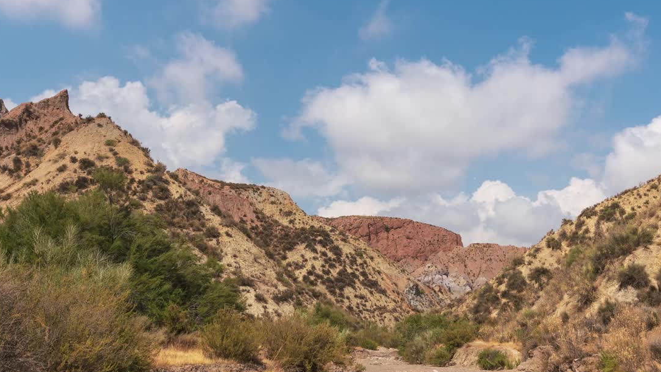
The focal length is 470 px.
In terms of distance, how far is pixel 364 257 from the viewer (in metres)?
68.0

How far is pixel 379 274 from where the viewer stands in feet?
217

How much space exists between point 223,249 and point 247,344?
89.8 feet

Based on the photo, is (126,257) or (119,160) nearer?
(126,257)

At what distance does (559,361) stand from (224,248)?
3149cm

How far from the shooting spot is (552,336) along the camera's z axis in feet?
55.9

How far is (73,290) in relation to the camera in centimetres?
906

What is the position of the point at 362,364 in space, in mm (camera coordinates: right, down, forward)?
(1703, 9664, 25798)

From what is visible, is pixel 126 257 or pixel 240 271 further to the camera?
pixel 240 271

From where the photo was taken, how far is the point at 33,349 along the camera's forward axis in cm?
766

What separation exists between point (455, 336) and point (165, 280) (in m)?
16.5

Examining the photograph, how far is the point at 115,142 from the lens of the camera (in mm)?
47596

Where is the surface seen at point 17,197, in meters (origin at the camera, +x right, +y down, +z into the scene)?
(-25.78, 0.96, 38.09)

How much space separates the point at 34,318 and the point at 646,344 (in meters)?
13.9

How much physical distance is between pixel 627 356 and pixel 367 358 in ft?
76.2

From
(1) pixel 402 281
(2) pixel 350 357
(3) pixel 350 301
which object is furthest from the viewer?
(1) pixel 402 281

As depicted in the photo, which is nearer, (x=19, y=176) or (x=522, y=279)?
(x=522, y=279)

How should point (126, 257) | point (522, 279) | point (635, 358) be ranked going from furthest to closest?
1. point (522, 279)
2. point (126, 257)
3. point (635, 358)

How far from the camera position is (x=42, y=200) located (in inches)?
750

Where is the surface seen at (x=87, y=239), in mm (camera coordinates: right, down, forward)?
(-9195, 2033, 17656)

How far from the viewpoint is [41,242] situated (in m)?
13.7

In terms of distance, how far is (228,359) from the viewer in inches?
574

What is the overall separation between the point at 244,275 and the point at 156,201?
36.0ft
